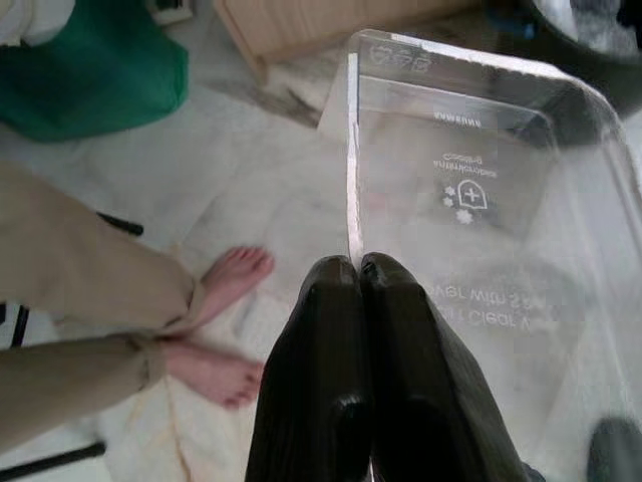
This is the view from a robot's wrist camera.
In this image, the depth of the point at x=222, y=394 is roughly 70 centimeters.
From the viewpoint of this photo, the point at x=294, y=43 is 79 centimeters away.
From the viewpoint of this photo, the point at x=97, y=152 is 94 centimeters away.
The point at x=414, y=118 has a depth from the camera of 15 centimeters.
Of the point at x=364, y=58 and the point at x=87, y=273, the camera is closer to the point at x=364, y=58.
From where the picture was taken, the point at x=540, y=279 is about 13 centimeters away.
